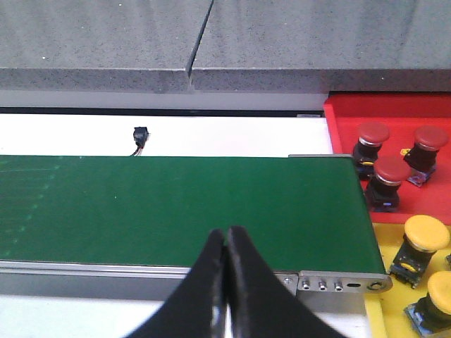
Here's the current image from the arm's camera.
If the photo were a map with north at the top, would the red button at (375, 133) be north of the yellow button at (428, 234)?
yes
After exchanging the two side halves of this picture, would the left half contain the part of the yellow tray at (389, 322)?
yes
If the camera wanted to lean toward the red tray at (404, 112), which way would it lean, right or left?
right
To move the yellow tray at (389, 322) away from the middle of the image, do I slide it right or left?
right
